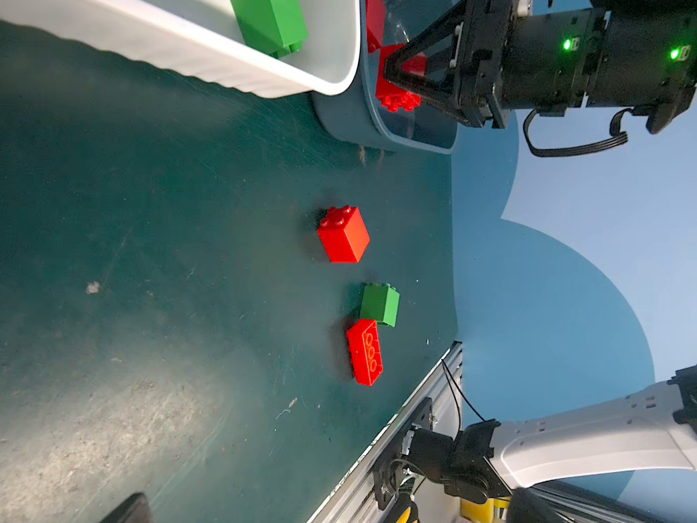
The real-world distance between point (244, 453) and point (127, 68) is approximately 24.9 centimetres.
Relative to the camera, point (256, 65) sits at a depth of 18.8 centimetres.
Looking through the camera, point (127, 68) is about 19.2 centimetres away.
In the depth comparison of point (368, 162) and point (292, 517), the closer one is point (292, 517).
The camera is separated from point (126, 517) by 7.4 centimetres.
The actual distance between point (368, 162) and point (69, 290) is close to 31.5 centimetres.
